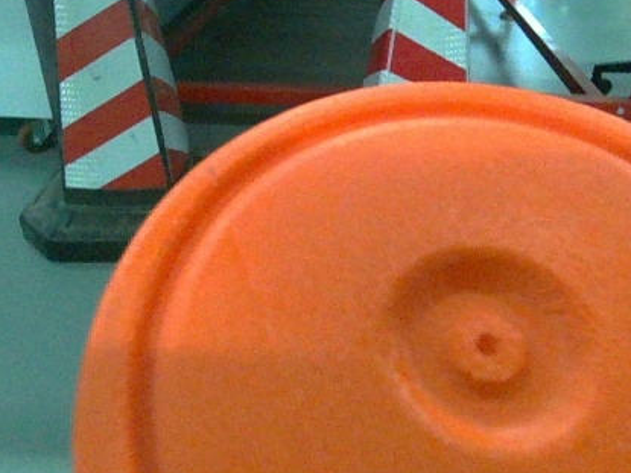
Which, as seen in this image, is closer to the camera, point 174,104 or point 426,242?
point 426,242

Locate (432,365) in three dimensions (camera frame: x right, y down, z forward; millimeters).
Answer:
(14, 15, 74)

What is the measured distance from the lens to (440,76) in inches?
40.54

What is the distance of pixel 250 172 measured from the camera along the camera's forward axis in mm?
86

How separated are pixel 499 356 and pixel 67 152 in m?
1.093

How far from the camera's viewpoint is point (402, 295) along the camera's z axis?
0.077m

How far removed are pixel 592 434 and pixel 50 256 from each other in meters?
1.124

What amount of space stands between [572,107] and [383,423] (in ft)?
0.163

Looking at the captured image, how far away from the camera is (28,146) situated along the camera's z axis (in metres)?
1.420

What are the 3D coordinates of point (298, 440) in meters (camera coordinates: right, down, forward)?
(-0.002, 0.024, 0.073)

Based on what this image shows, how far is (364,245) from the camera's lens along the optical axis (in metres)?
0.080

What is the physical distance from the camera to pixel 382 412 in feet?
0.241

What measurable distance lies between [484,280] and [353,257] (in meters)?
0.017

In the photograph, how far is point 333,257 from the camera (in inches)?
3.16

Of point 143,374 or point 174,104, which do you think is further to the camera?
point 174,104

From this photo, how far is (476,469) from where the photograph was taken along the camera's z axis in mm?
71

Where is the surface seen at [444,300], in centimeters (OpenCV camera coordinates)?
(1.6, 0.8, 7.7)

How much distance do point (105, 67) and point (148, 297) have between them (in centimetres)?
100.9

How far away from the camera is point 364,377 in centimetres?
7.5

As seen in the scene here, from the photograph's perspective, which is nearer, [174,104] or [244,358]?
[244,358]
